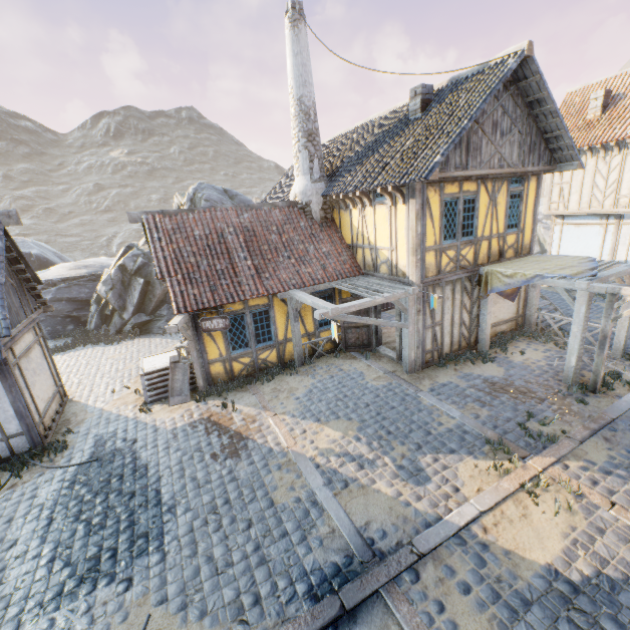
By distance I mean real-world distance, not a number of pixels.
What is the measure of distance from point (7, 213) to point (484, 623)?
42.3ft

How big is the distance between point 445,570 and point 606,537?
2.70 metres

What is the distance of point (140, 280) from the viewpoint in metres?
17.0

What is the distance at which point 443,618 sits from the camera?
172 inches

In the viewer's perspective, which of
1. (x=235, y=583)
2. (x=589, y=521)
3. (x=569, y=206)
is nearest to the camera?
(x=235, y=583)

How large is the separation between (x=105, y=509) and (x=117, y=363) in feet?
27.5

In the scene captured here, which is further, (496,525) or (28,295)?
(28,295)

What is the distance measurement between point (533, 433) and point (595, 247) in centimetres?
1363

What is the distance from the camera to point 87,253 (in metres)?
42.2

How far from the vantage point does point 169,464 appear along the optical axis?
25.1 feet

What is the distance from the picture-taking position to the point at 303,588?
16.0ft

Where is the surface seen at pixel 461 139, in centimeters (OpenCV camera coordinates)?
(404, -482, 880)

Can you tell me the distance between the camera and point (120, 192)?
65.4m

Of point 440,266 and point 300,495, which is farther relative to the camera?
point 440,266

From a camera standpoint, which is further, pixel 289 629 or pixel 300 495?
pixel 300 495

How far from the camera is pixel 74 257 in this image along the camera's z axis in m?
40.6

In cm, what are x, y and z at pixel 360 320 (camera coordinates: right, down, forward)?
(130, 15, 909)

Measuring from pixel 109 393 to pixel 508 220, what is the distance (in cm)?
1499

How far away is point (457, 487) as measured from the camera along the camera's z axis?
20.7 ft

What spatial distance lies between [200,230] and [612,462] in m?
12.2

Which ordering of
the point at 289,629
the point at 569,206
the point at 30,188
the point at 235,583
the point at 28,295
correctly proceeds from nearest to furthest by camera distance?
the point at 289,629 → the point at 235,583 → the point at 28,295 → the point at 569,206 → the point at 30,188

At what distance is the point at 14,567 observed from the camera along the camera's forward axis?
5.64 metres

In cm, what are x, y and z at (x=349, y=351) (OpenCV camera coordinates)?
(135, 142, 1252)
